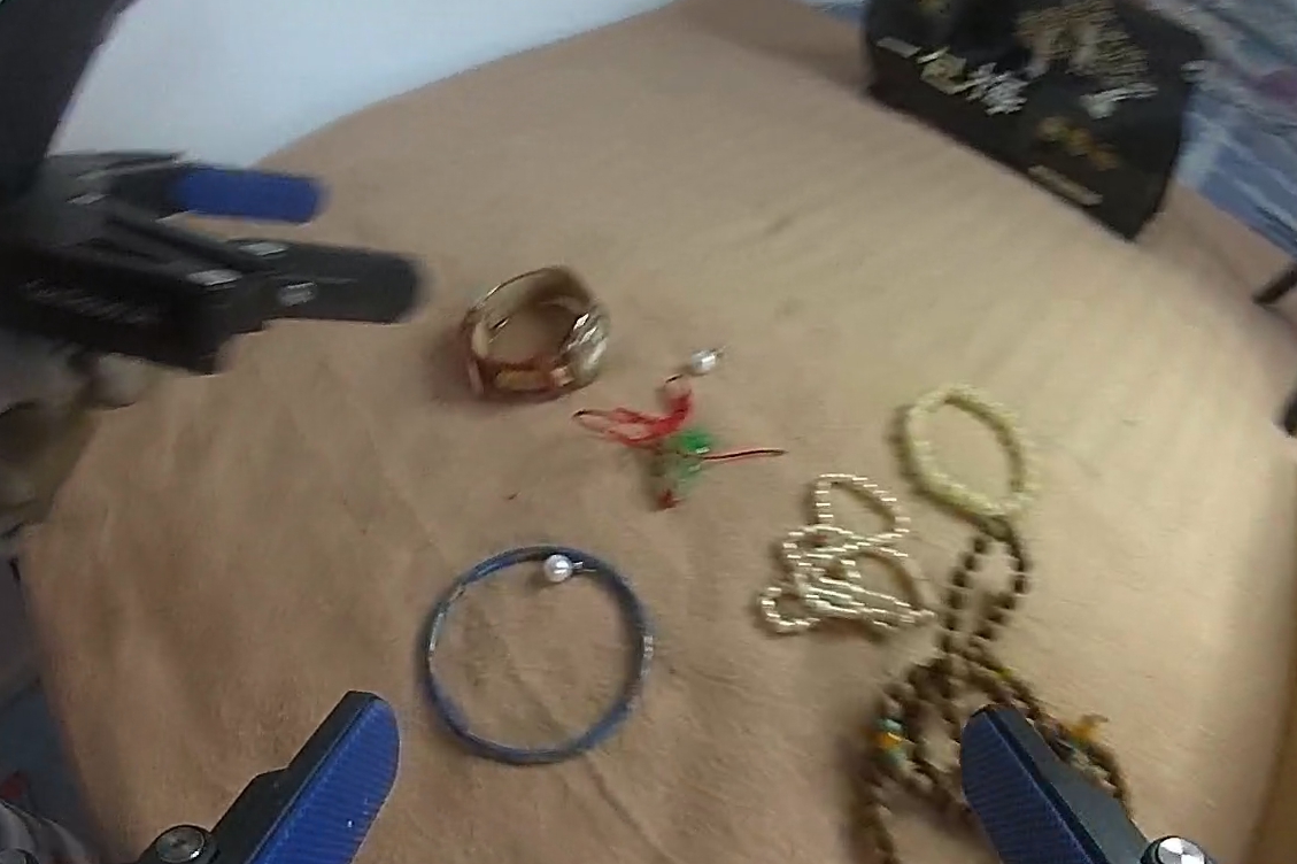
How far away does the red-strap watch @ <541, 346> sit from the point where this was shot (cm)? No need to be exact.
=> About 28 centimetres from the camera.
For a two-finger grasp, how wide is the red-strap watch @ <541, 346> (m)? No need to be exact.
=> About 0.06 metres across.
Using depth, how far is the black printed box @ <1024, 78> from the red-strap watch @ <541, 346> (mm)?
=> Just about 355 millimetres.
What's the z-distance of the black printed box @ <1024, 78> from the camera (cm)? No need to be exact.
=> Looks like 35 centimetres.
